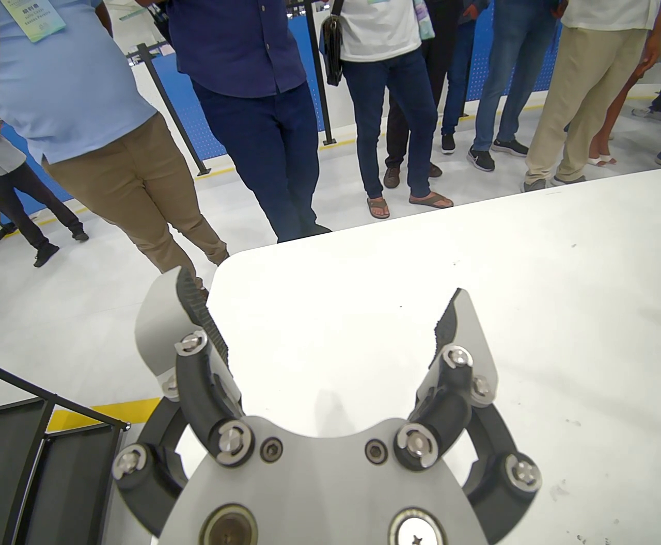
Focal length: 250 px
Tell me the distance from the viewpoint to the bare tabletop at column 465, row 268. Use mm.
352
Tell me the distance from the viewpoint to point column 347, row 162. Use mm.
2242
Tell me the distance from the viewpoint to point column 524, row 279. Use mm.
321
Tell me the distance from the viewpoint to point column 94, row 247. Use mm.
2075
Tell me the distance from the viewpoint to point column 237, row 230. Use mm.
1803
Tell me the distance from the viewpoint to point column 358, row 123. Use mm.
1298
